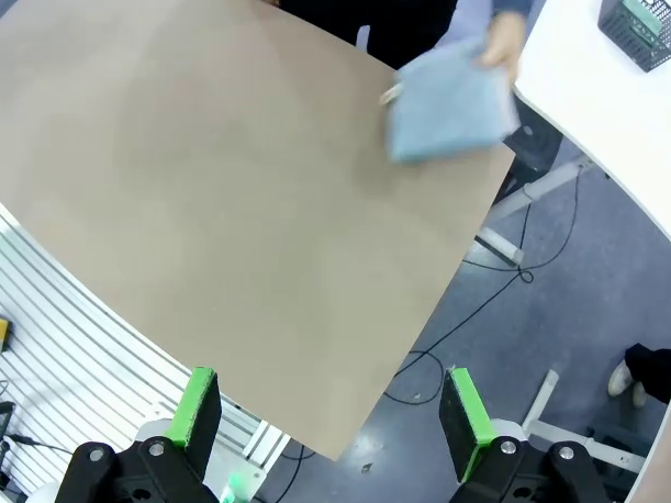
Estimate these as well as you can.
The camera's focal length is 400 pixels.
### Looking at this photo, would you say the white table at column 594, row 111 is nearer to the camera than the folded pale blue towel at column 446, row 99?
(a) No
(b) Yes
a

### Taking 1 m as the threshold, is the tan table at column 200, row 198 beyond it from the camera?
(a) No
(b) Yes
a

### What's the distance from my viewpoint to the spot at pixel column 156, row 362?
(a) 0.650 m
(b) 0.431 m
a

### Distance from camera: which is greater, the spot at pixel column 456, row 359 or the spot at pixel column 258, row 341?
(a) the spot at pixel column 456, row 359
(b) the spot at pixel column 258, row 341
a

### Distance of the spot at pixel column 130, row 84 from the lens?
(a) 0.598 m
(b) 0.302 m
a

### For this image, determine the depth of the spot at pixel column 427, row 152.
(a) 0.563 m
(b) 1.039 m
a

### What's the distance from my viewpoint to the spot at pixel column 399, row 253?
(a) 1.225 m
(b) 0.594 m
b

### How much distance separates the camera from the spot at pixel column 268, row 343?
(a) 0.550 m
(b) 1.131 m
a

